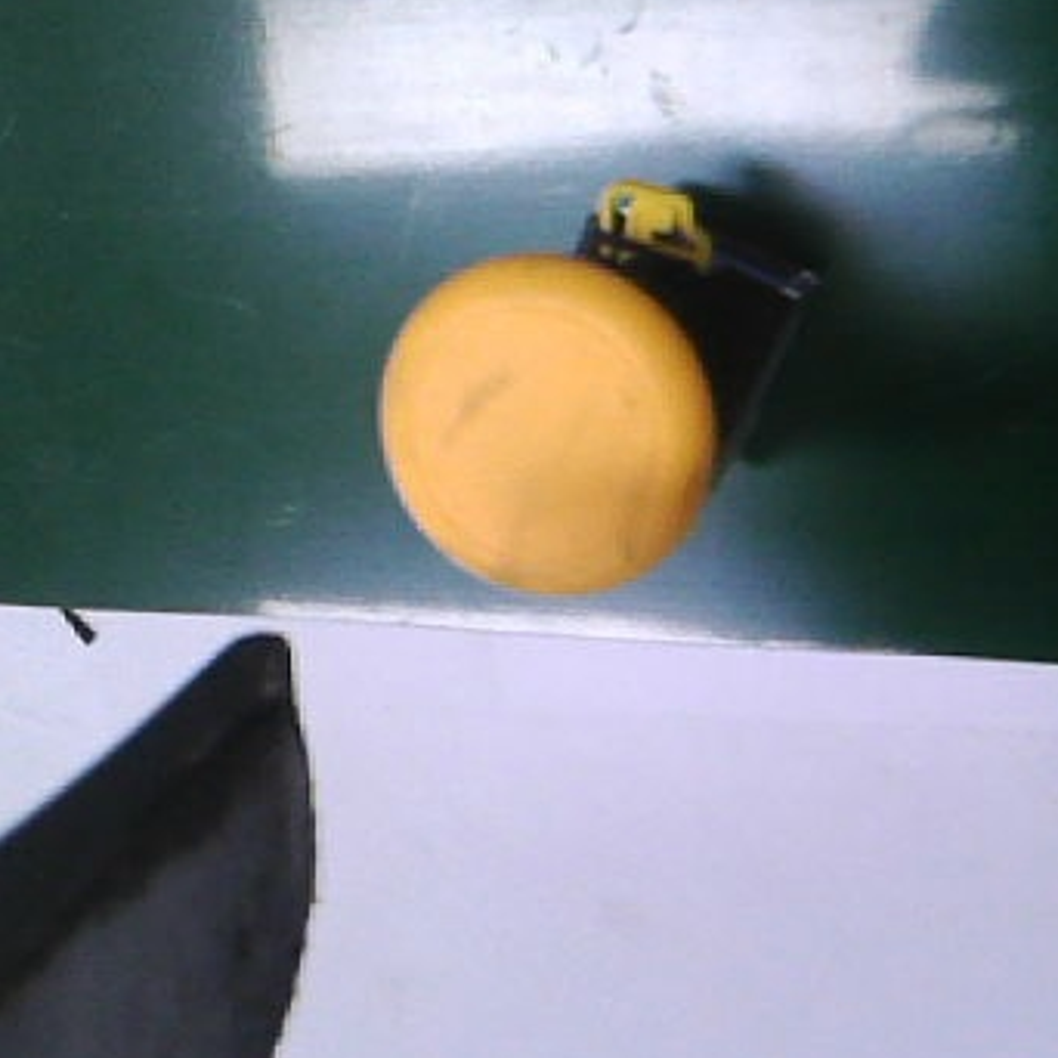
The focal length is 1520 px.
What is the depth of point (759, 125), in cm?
22.5
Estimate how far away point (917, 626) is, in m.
0.232
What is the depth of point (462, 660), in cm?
33.2
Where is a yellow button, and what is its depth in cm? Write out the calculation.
Pixel: (546, 406)
Endpoints: (549, 255), (549, 592)
Size in the image = 592 − 255 = 337 px
Physical size ≈ 3.4 cm
Depth = focal length × physical size ÷ size in the image = 1520 × 3.4 ÷ 337 = 15.3 cm
